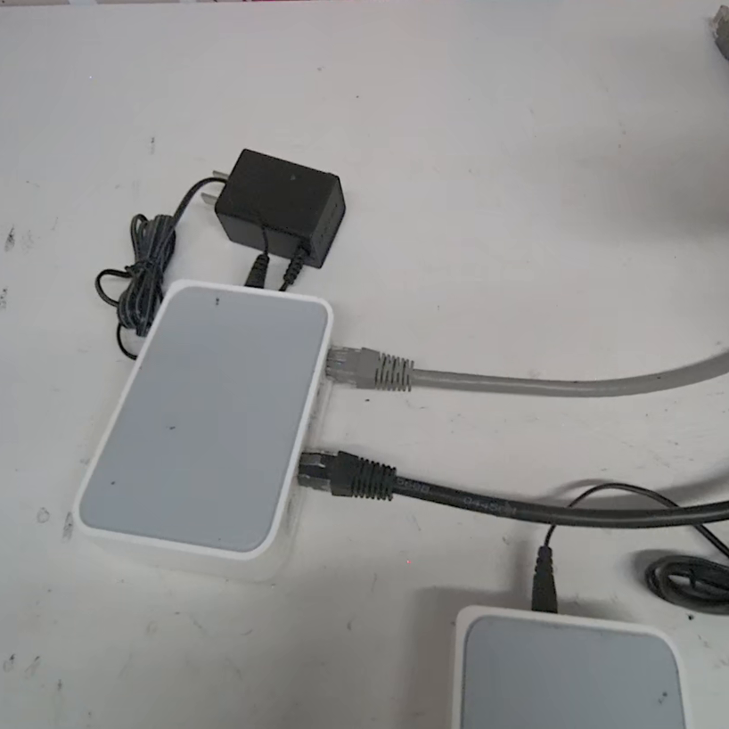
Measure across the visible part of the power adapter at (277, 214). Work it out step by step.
Actual size ≈ 3.9 cm
Edge pixels: (267, 244), (295, 163)
Size in pixels = √((295 − 267)² + (244 − 163)²) = 86 px
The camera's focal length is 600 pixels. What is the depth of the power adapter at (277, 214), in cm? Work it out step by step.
Distance from the camera = focal length × actual size ÷ size in pixels = 600 × 3.9 ÷ 86 = 27.2 cm
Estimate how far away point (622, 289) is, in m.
0.29
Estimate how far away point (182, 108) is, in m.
0.35
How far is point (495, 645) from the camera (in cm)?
18.1
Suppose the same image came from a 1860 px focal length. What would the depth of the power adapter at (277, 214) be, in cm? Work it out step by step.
Distance from the camera = focal length × actual size ÷ size in pixels = 1860 × 3.9 ÷ 86 = 84.3 cm
